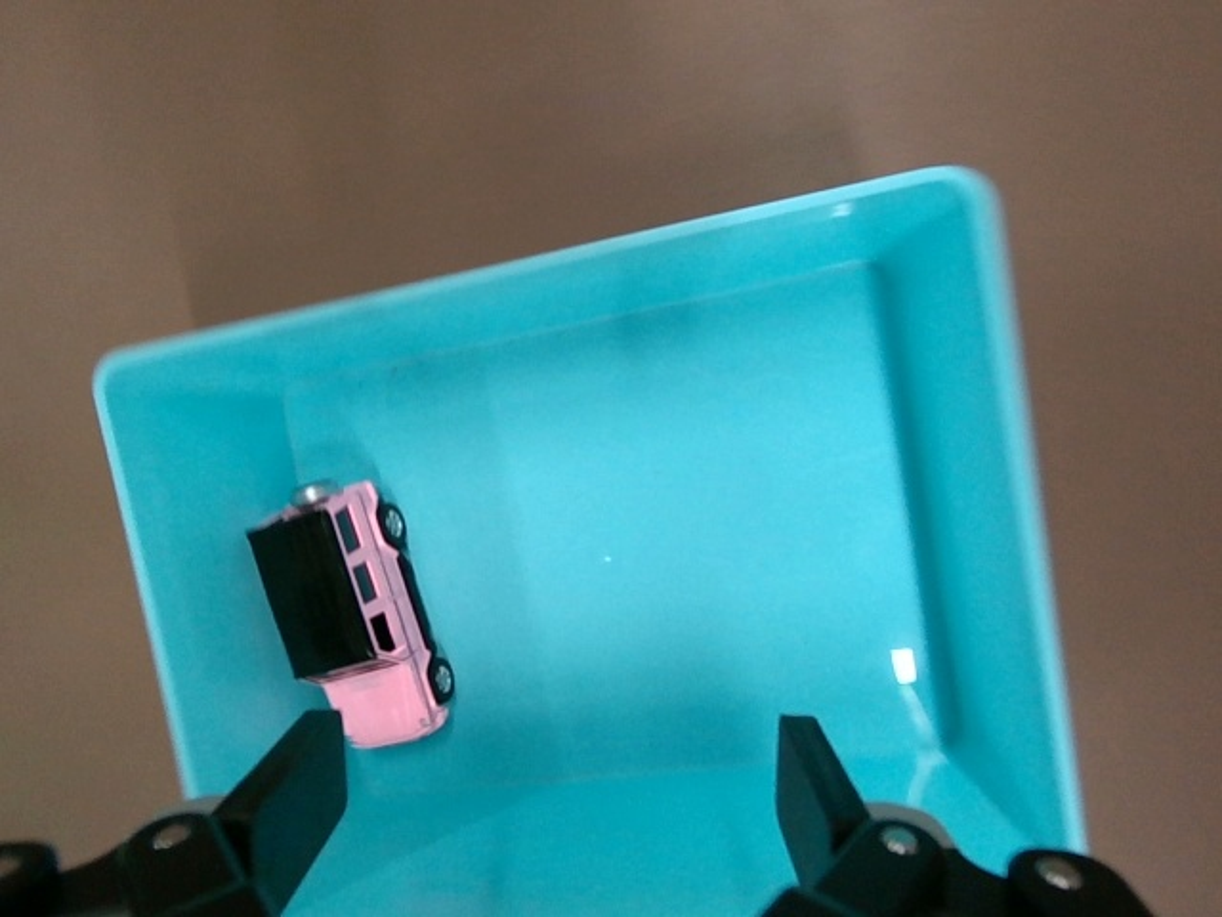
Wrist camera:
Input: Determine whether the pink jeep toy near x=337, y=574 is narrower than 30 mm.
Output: No
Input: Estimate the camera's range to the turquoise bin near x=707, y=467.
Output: Somewhere near 0.342 m.
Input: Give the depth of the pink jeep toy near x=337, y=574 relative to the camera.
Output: 0.330 m, roughly.
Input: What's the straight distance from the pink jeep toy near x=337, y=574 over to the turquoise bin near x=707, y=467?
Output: Looks like 0.174 m.
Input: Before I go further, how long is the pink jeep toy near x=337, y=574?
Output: It's about 0.128 m long.
